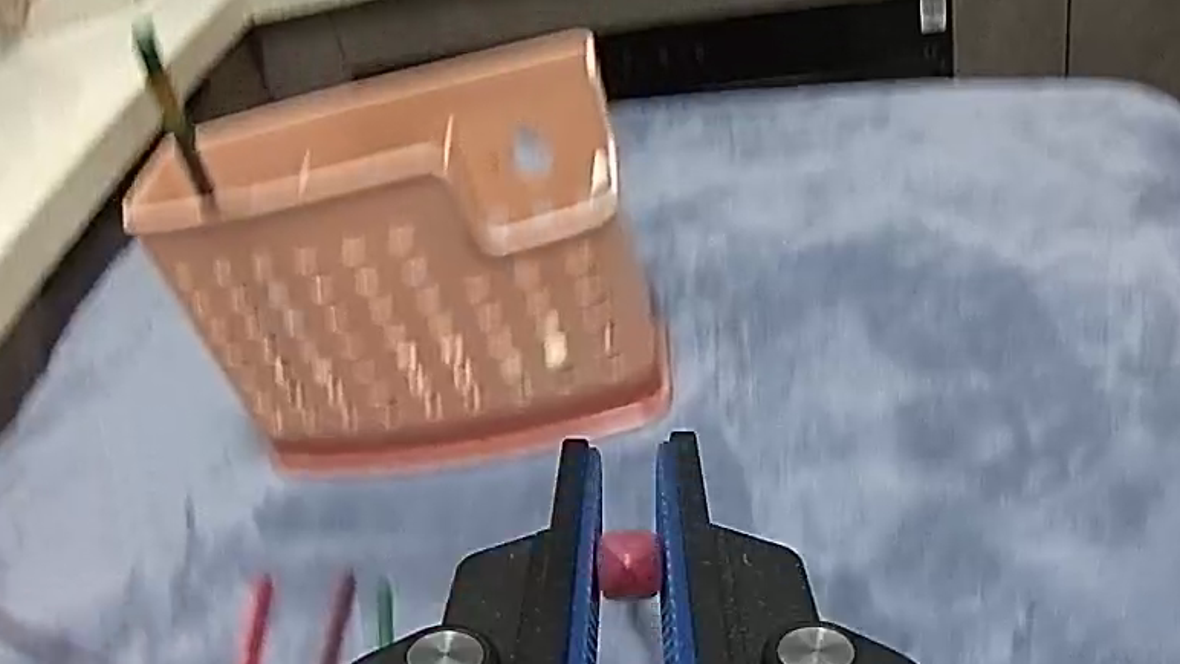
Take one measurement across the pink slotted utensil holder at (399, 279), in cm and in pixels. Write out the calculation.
Physical size ≈ 16.1 cm
Edges: (347, 85), (441, 462)
Apparent size = √((441 − 347)² + (462 − 85)²) = 389 px
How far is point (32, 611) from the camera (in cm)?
34.9
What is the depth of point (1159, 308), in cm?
36.2
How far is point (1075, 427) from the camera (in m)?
0.325
